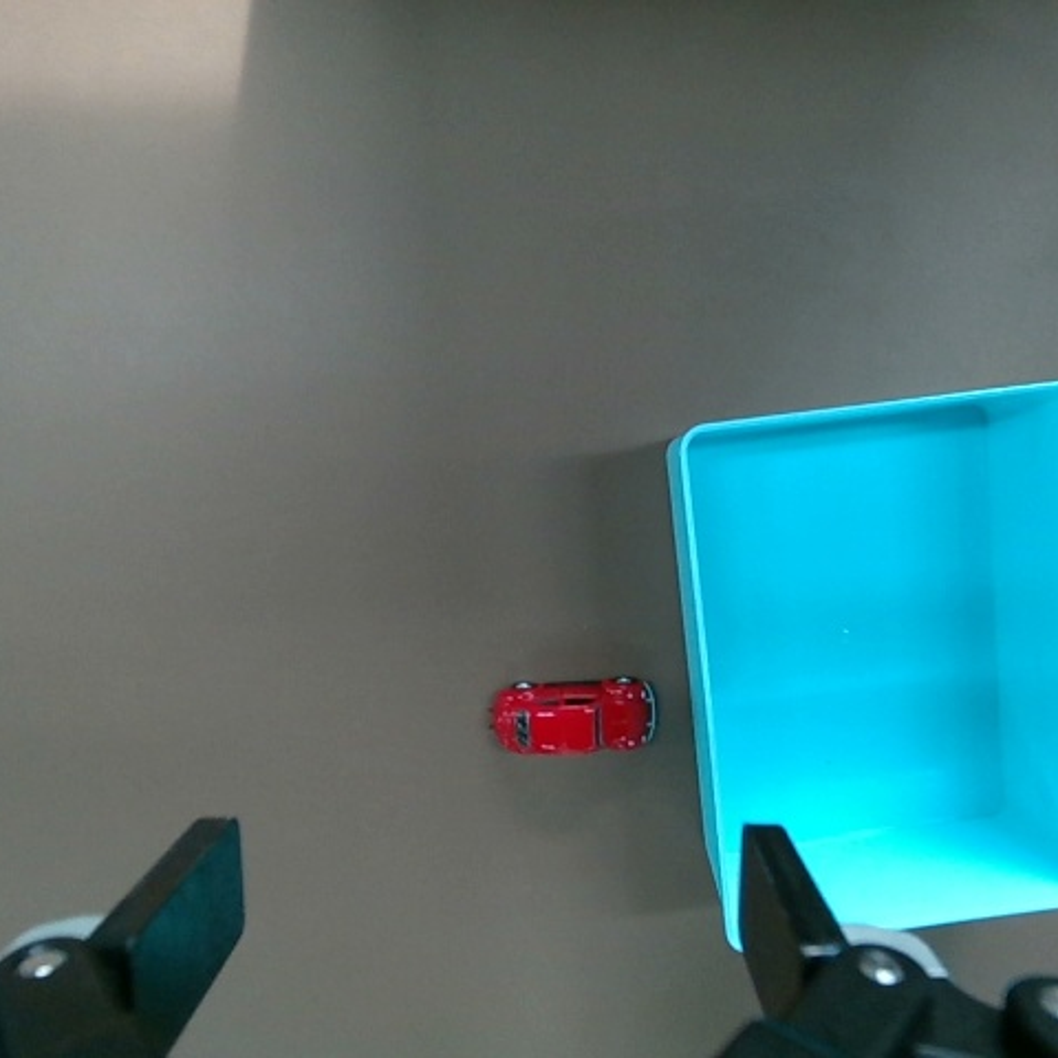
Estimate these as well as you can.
[request] If the blue box at pixel (x=889, y=563) were shoved to the left across the picture, would it head toward the middle or the edge?
[1] the middle
[2] the edge
[reply] [1] the middle
[request] If someone claimed the glossy red toy is larger than the blue box at pixel (x=889, y=563), would they be in error?
[1] yes
[2] no
[reply] [1] yes
[request] If a list named the glossy red toy as the bulky one and the blue box at pixel (x=889, y=563) as the compact one, would the list contain an error?
[1] no
[2] yes
[reply] [2] yes
